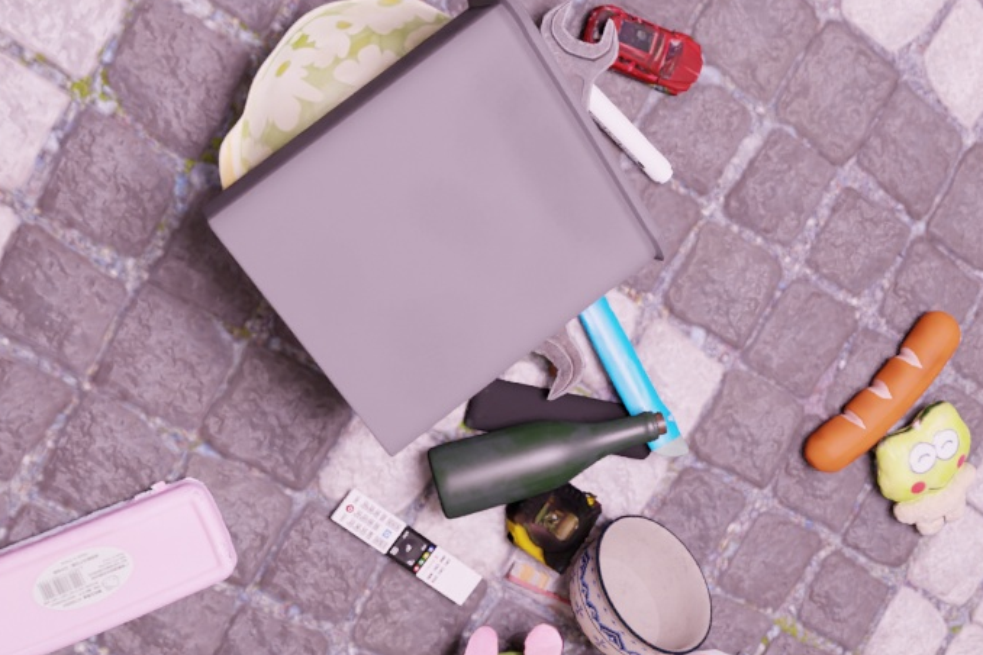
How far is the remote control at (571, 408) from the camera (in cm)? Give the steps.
Opposite edges: (463, 416), (650, 449)
Actual size across the line of sight ~ 14.2 cm
Apparent size = sqrt((650 - 463)**2 + (449 - 416)**2) = 190 px
Focal length ~ 1330 px
Depth = focal length * actual size / apparent size = 1330 * 14.2 / 190 = 99.4 cm
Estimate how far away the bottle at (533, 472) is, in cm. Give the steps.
Opposite edges: (433, 484), (668, 425)
Actual size across the line of sight ~ 17.6 cm
Apparent size = sqrt((668 - 433)**2 + (484 - 425)**2) = 242 px
Depth = focal length * actual size / apparent size = 1330 * 17.6 / 242 = 96.7 cm
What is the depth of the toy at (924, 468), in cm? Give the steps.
Opposite edges: (880, 493), (970, 433)
Actual size across the line of sight ~ 9.0 cm
Apparent size = sqrt((970 - 880)**2 + (493 - 433)**2) = 108 px
Depth = focal length * actual size / apparent size = 1330 * 9.0 / 108 = 110.8 cm
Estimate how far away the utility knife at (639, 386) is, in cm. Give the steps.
Opposite edges: (588, 306), (674, 457)
Actual size across the line of sight ~ 13.0 cm
Apparent size = sqrt((674 - 588)**2 + (457 - 306)**2) = 174 px
Depth = focal length * actual size / apparent size = 1330 * 13.0 / 174 = 99.4 cm
